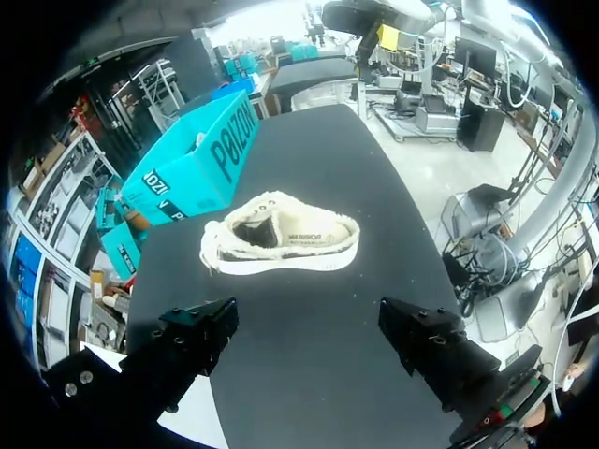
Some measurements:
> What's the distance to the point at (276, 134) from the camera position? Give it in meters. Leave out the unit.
0.555
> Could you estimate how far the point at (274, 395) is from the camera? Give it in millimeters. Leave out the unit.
202
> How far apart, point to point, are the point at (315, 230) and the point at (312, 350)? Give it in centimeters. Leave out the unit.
17.6
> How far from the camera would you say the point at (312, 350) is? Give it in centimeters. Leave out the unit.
23.4
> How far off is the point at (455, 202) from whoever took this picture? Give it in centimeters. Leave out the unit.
81.4
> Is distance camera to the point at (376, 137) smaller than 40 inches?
no
